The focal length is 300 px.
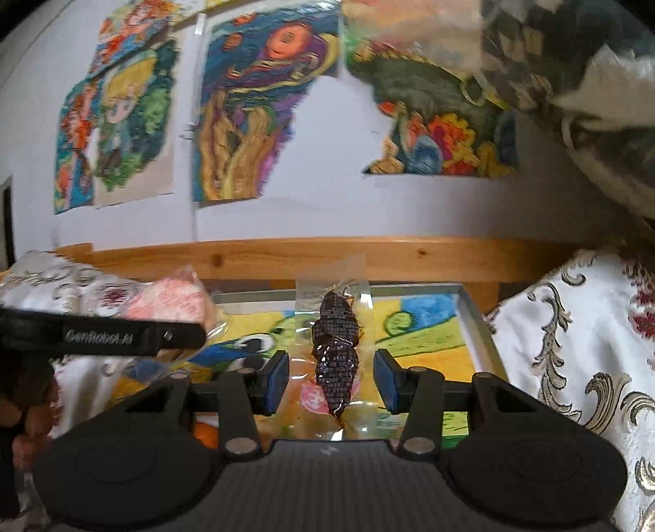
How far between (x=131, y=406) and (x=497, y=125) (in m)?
0.505

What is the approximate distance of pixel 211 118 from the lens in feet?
1.440

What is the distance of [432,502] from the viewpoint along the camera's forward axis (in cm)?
3.8

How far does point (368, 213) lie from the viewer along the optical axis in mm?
434

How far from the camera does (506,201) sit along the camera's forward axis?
38.6 centimetres

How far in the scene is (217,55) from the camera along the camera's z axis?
1.339 feet

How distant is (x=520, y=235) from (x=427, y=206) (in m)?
0.153

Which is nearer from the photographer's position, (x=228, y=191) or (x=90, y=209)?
(x=228, y=191)

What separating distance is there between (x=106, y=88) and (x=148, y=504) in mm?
838

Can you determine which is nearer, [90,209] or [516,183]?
[516,183]

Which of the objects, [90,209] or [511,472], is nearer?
[511,472]

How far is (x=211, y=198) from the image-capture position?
18.62 inches

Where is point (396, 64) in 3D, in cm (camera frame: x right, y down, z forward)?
(10.0, -33.4, 36.3)

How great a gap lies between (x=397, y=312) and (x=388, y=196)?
6.79 inches

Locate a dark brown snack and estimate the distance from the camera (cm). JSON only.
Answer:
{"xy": [336, 352], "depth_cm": 14.8}

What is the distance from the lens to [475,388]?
0.083 m

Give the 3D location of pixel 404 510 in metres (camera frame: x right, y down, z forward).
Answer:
(0.011, 0.035, 0.037)

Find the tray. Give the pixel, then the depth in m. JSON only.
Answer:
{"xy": [475, 323], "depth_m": 0.290}

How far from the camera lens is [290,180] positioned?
1.457 ft
